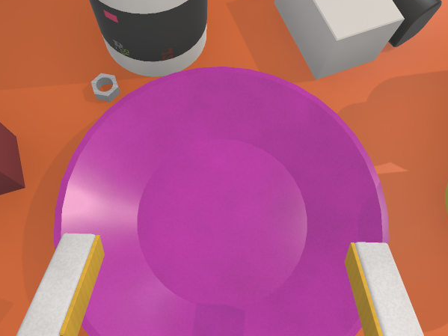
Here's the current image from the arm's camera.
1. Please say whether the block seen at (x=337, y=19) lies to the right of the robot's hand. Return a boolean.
true
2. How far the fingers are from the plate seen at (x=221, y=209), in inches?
about 2.3 inches
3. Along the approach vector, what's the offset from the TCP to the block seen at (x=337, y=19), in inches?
about 4.3 inches
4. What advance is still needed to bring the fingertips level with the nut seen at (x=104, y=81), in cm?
about 10.6 centimetres
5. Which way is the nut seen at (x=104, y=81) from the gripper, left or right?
left
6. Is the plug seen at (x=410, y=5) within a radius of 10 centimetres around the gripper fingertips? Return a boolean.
false
